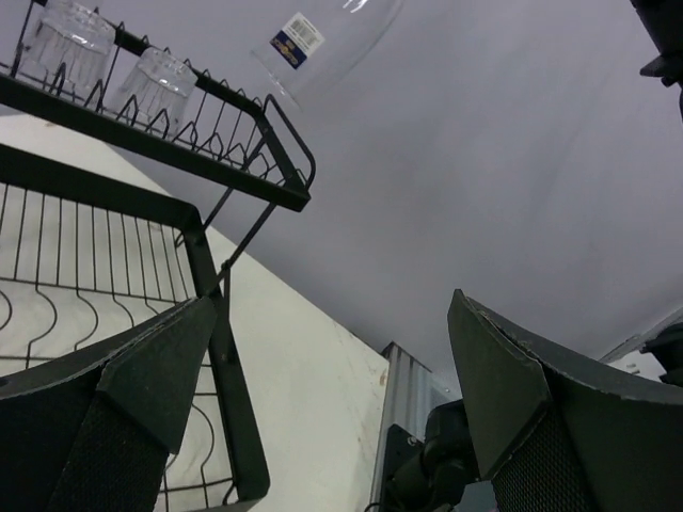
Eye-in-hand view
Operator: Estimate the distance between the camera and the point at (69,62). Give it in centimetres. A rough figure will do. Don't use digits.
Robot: Thirty-one centimetres.
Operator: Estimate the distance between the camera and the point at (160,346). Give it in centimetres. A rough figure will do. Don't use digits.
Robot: Eleven centimetres.
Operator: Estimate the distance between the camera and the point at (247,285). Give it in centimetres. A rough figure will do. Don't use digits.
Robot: Sixty-five centimetres.
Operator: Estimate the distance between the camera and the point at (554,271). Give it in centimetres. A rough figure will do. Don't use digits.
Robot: Sixty-nine centimetres.
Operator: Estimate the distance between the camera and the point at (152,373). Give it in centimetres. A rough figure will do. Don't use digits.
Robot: Eleven centimetres.
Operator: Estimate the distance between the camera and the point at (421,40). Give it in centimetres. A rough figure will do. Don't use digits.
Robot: Fifty-nine centimetres.
